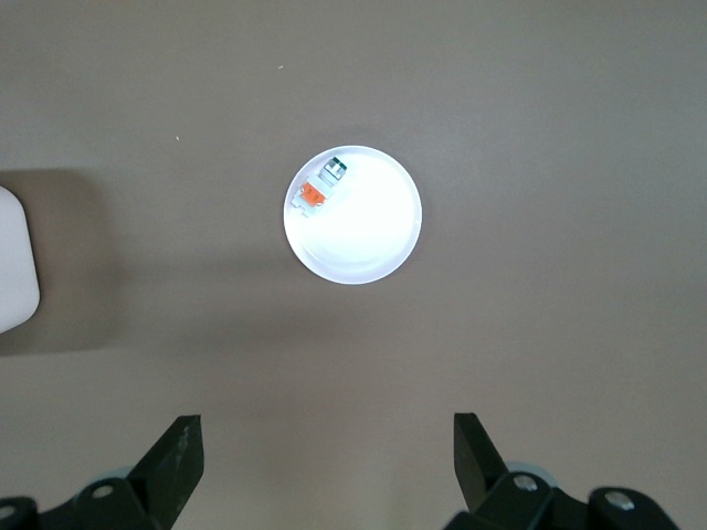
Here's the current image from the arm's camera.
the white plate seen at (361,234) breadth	0.184 meters.
